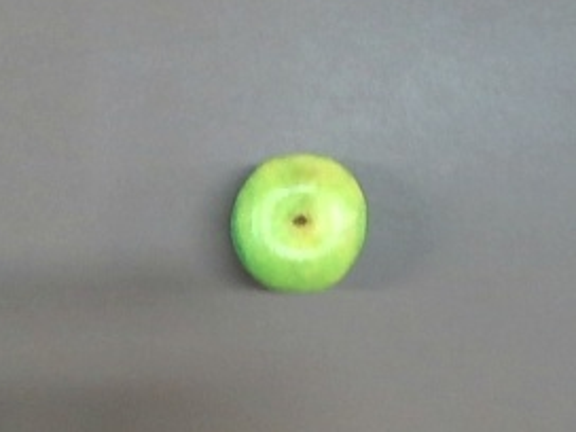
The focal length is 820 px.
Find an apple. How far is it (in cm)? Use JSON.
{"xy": [301, 212], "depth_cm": 44.2}
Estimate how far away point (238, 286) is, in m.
0.512
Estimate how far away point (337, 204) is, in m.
0.441
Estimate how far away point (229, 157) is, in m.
0.502
